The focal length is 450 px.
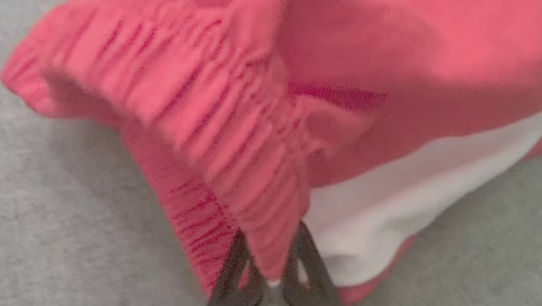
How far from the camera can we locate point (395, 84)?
110 mm

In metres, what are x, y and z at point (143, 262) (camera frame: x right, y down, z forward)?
(-0.036, 0.030, 0.122)

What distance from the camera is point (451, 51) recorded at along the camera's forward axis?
120mm

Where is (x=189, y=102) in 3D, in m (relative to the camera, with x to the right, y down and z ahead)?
(-0.015, -0.009, 0.082)

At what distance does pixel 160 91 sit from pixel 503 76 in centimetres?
9.3

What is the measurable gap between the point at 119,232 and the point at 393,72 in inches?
3.37

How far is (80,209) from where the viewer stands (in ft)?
0.420

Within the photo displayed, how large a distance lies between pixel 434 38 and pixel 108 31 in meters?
0.078

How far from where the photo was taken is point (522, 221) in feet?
0.544

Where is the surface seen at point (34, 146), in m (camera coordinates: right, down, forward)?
(-0.073, -0.002, 0.138)

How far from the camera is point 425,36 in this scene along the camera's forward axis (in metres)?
0.113

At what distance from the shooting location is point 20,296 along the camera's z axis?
109 mm

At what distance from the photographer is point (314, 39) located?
0.322 feet

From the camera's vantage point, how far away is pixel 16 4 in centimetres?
18.2

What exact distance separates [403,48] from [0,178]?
11.7 centimetres

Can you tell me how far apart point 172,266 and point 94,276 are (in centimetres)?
2.1

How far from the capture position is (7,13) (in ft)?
0.581

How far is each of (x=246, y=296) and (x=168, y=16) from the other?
5.4 centimetres
